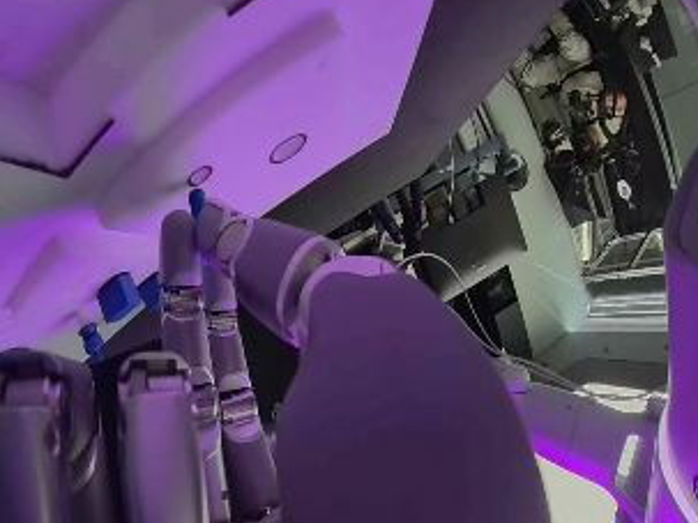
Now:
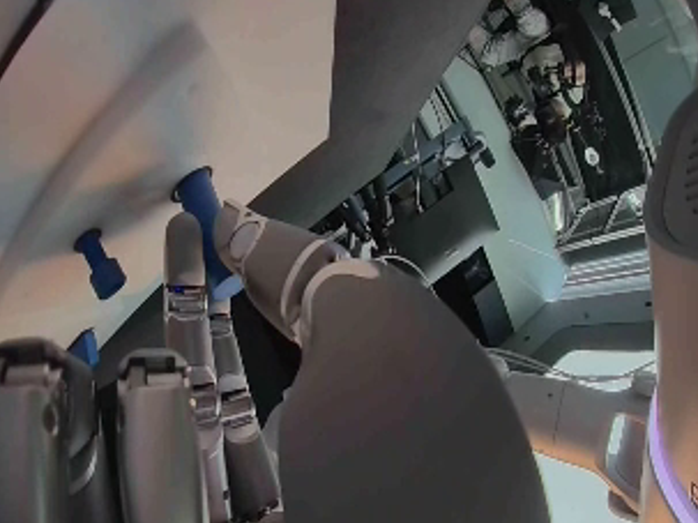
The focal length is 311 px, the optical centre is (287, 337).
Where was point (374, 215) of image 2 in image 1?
[408, 218]
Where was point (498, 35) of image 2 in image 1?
[539, 56]
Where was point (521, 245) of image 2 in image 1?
[547, 270]
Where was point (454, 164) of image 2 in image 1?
[488, 180]
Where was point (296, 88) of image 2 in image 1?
[379, 82]
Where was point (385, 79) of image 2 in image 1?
[444, 87]
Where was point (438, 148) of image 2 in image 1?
[473, 162]
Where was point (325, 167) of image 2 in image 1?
[378, 160]
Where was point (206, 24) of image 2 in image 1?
[340, 15]
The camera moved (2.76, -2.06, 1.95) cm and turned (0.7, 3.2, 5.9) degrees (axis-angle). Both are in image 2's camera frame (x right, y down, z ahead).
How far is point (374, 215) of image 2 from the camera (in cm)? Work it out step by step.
Match in image 1: (408, 218)
Lens distortion: too large to triangulate
Depth ≈ 71.2 cm
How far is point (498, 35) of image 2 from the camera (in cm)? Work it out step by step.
Match in image 1: (539, 56)
Lens distortion: too large to triangulate
Depth ≈ 146.9 cm
